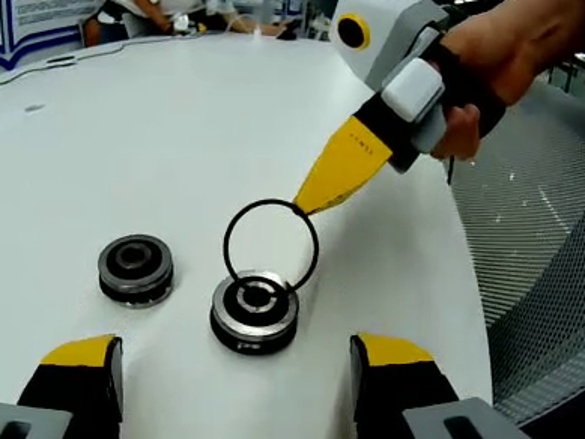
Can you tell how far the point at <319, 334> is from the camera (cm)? 16.1 centimetres
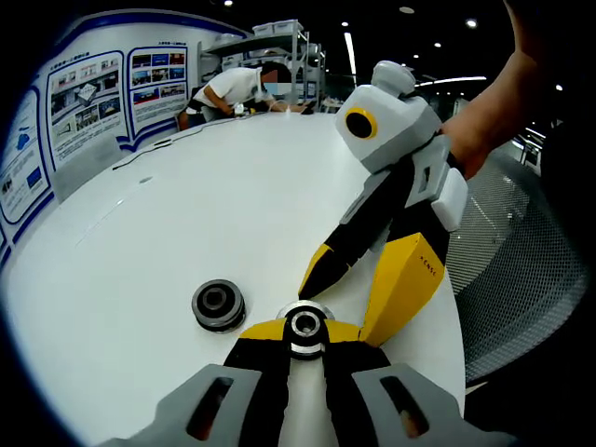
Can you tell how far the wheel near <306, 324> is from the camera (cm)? 12.3 centimetres
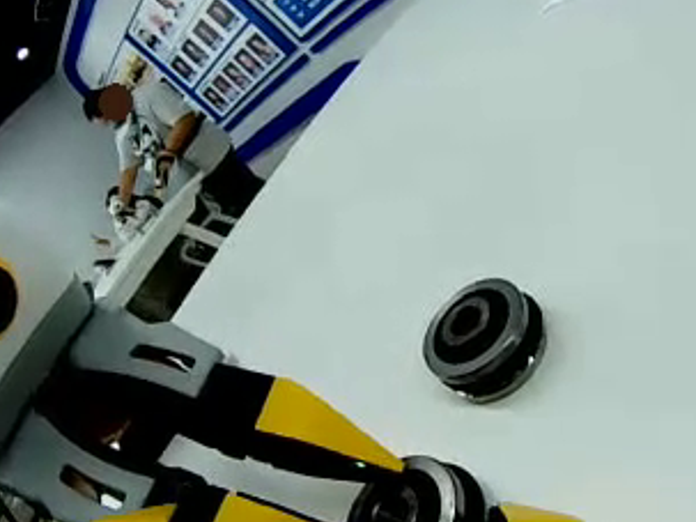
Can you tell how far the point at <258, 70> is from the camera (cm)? 299.4 centimetres
